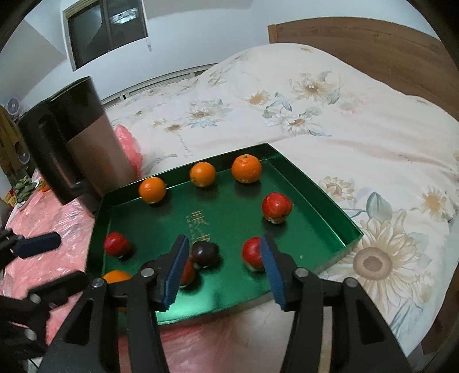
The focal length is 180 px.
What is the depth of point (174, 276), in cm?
8.1
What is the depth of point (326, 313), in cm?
11.2
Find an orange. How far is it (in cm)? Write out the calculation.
Location: (246, 169)
Edges: (233, 162), (260, 175)
Apparent size = sqrt((260 - 233)**2 + (175 - 162)**2) = 30 px
True size ~ 4.4 cm
Distance from the camera = focal length * true size / apparent size = 180 * 4.4 / 30 = 26.4 cm
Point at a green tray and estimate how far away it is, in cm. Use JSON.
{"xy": [318, 233], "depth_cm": 18.4}
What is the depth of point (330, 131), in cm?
33.0
